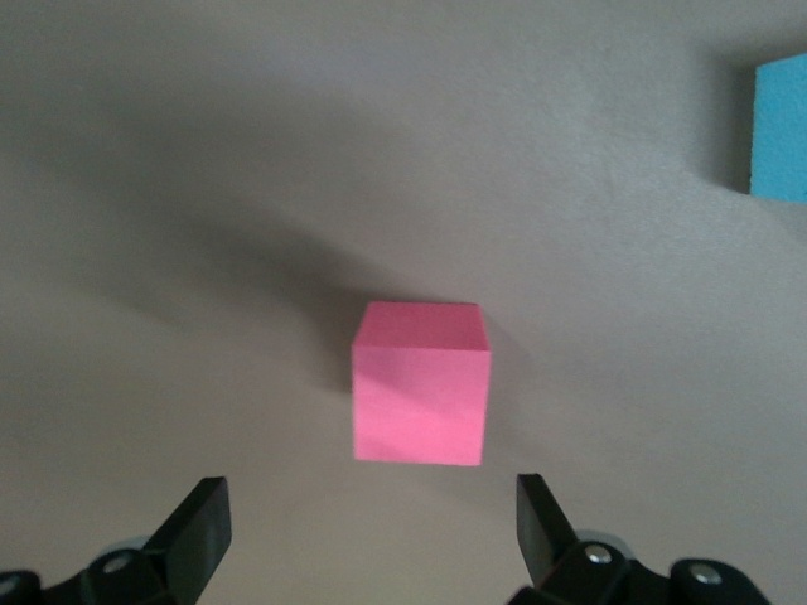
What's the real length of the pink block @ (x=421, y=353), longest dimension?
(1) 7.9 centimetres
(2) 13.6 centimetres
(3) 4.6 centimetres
(1)
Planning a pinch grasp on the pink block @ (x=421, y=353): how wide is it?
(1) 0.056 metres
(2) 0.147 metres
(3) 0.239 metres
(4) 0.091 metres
(1)
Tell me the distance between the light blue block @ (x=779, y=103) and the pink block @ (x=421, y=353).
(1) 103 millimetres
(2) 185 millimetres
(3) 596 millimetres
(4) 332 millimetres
(2)
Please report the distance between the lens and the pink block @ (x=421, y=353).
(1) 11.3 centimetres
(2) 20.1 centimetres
(2)
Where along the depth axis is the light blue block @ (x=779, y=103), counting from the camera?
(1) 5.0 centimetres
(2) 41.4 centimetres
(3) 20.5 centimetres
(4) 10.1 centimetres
(3)
